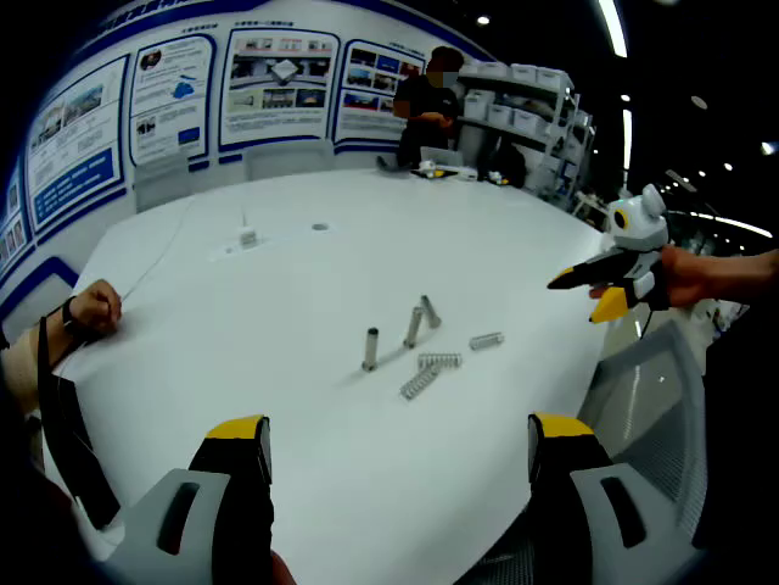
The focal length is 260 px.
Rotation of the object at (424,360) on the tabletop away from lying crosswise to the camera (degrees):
4
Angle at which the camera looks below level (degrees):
37
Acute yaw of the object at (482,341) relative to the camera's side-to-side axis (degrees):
20
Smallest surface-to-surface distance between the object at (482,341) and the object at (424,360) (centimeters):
2.8
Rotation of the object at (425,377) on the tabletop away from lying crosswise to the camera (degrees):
45
